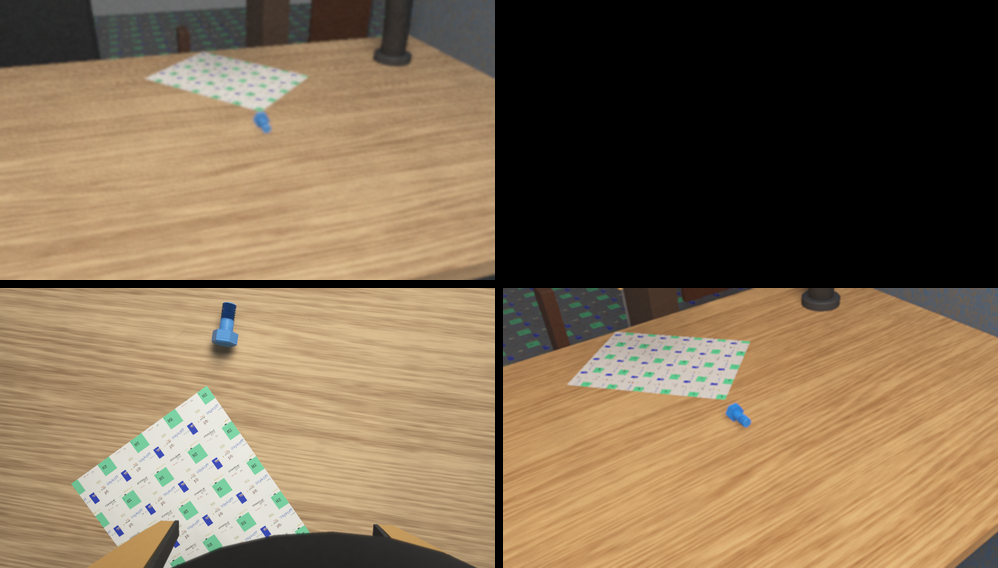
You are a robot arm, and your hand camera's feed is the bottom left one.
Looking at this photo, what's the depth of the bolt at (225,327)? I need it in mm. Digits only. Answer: 294
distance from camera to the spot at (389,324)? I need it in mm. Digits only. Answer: 306
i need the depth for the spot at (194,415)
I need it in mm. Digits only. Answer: 324
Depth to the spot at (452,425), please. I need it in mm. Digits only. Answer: 313
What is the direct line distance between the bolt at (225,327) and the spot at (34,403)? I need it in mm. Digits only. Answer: 253
